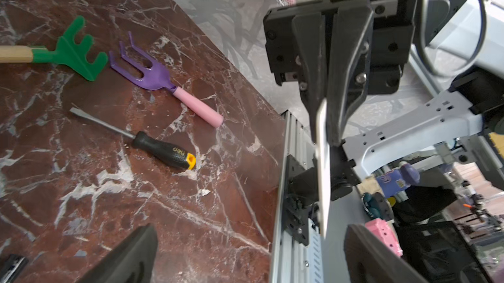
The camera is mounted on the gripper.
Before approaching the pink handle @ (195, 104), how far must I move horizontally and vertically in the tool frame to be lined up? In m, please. 0.099 left / 0.081 down
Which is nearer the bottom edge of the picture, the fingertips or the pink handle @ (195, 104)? the fingertips
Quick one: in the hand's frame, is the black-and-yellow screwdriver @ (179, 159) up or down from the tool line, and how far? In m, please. 0.103 down
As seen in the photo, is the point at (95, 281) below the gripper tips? yes
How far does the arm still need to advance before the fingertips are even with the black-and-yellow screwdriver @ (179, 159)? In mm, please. 181
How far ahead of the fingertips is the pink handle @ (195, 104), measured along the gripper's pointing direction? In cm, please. 30.1
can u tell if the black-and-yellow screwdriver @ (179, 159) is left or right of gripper left
